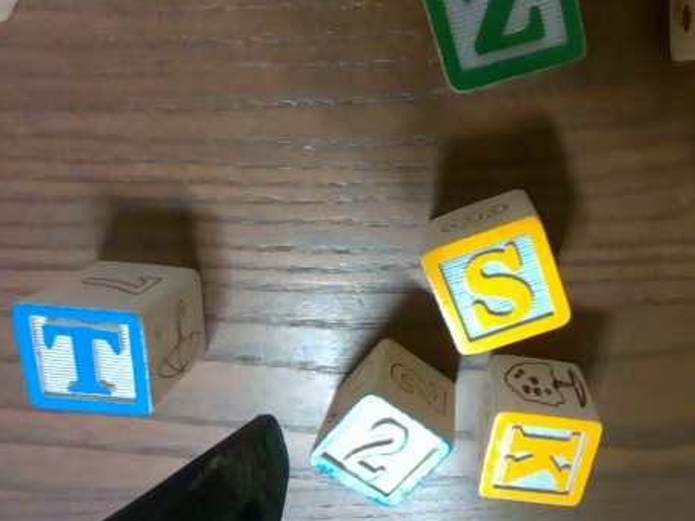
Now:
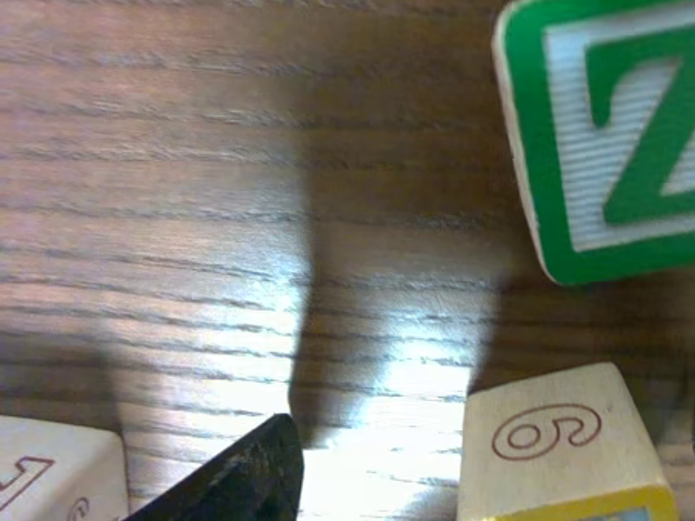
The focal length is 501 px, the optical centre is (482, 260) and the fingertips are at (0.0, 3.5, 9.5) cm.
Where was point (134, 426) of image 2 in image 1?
[208, 264]
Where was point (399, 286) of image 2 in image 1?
[379, 145]
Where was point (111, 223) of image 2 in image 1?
[193, 117]
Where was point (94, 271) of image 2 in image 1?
[181, 151]
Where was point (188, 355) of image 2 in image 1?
[242, 207]
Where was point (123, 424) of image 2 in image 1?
[201, 264]
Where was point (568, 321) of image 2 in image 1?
[490, 162]
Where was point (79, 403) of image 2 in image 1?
[171, 249]
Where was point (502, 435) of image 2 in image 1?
[448, 225]
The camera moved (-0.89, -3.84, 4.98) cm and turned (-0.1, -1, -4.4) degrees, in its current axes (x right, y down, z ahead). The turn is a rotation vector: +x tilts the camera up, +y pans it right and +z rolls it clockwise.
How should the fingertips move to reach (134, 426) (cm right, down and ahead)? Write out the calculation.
Match in image 1: (208, 264)
Lens distortion: small
With the camera's turn undone = (208, 264) rotated by (0.1, 1, 4.4) degrees = (220, 243)
Shift in y = 243 - 426 = -183 px
Pixels from centre = 243 - 260 = -17 px
Depth = (focal length × move down - pixels from centre × move ahead) / shift = (501 × (-3.84) - (-17) × 4.98) / (-183) = (-1923.84 - (-84.66)) / (-183) = -1839.18 / (-183) = 10.1 cm
Right of the camera = (x - centre x) × depth / focal length = (134 - 482) × 10.1 / 501 = -7.0 cm
Down from the camera = (y - centre y) × depth / focal length = (426 - 260) × 10.1 / 501 = 3.3 cm
Offset = (right, down, depth) - fingertips = (-7.0, 3.3, 10.1) - (0.0, 3.5, 9.5) = (-7.0, -0.2, 0.6) cm
Between the fingers? no
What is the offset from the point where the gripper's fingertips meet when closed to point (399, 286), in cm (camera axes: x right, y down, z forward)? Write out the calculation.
Match in image 1: (379, 145)
Lens distortion: small
With the camera's turn undone = (379, 145) rotated by (0.1, 1, 4.4) degrees = (397, 137)
Shift in y = 137 - 286 = -149 px
Pixels from centre = 137 - 260 = -123 px
Depth = (focal length × move down - pixels from centre × move ahead) / shift = (501 × (-3.84) - (-123) × 4.98) / (-149) = (-1923.84 - (-612.54)) / (-149) = -1311.3 / (-149) = 8.8 cm
Right of the camera = (x - centre x) × depth / focal length = (399 - 482) × 8.8 / 501 = -1.5 cm
Down from the camera = (y - centre y) × depth / focal length = (286 - 260) × 8.8 / 501 = 0.5 cm
Offset = (right, down, depth) - fingertips = (-1.5, 0.5, 8.8) - (0.0, 3.5, 9.5) = (-1.5, -3.0, -0.7) cm
Between the fingers? no
